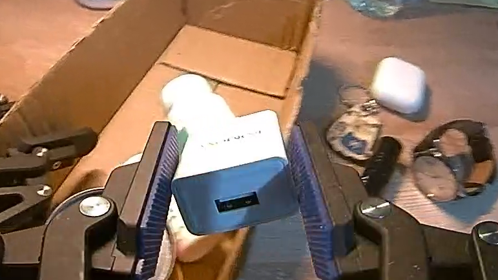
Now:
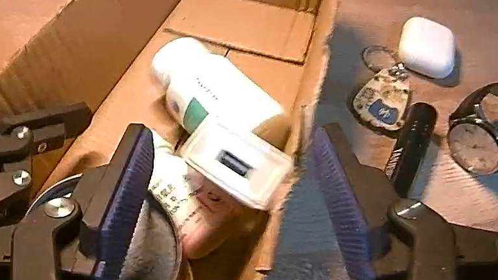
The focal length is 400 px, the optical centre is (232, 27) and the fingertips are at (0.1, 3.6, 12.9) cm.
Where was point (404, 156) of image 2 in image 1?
[370, 183]
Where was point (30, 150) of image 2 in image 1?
[47, 167]
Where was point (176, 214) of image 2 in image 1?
[172, 222]
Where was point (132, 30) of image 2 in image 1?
[133, 62]
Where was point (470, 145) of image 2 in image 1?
[431, 175]
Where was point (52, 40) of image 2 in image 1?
[66, 71]
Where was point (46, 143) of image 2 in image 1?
[60, 162]
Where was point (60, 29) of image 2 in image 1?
[72, 62]
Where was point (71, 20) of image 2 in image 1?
[82, 54]
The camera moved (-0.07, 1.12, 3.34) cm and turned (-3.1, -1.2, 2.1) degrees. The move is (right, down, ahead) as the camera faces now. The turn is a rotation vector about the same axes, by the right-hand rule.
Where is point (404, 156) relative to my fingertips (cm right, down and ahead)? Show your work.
Same point in image 1: (370, 183)
Lens distortion: too large to triangulate
Estimated depth ≈ 19.9 cm
Right of the camera ≈ 9.5 cm
Down from the camera ≈ 7.2 cm
From the fingertips = (right, down, depth) - fingertips = (9.5, 7.2, 19.9) - (0.1, 3.6, 12.9) = (9.4, 3.6, 7.0) cm
If I closed now, would that point be between the fingertips? no
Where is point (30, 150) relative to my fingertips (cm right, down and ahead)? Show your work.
Same point in image 1: (47, 167)
Lens distortion: large, but it mostly cancels out here
With the camera's turn undone = (47, 167) rotated by (3.1, 1.2, -2.1) degrees = (65, 148)
Shift in x = 65 - 30 = 35 px
Pixels from centre = 65 - 232 = -167 px
Depth = (focal length * move right - pixels from centre * move ahead) / shift = (400 * (-0.07) - (-167) * 3.34) / 35 = (-28 - (-557.78)) / 35 = 529.78 / 35 = 15.1 cm
Right of the camera ≈ -8.7 cm
Down from the camera ≈ 5.3 cm
From the fingertips = (right, down, depth) - fingertips = (-8.7, 5.3, 15.1) - (0.1, 3.6, 12.9) = (-8.8, 1.7, 2.2) cm
If I closed now, would that point be between the fingertips? no
